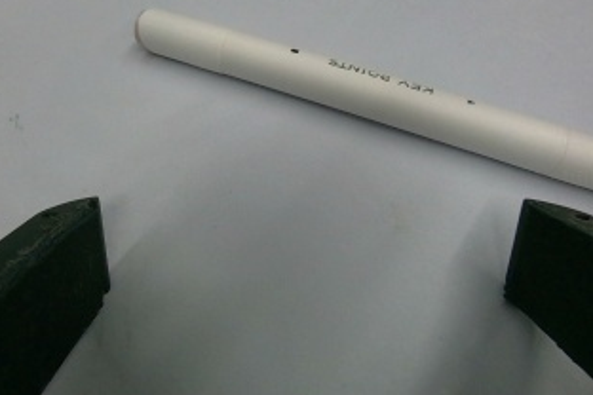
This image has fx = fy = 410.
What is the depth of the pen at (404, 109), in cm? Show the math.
Real size ≈ 1.2 cm
Edge pixels: (399, 127), (412, 84)
Apparent size = sqrt((412 - 399)^2 + (127 - 84)^2) = 45 px
Depth = focal length * real size / apparent size = 410 * 1.2 / 45 = 10.9 cm
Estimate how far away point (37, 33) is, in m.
0.134
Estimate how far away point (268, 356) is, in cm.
9.2
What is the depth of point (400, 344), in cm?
9.3
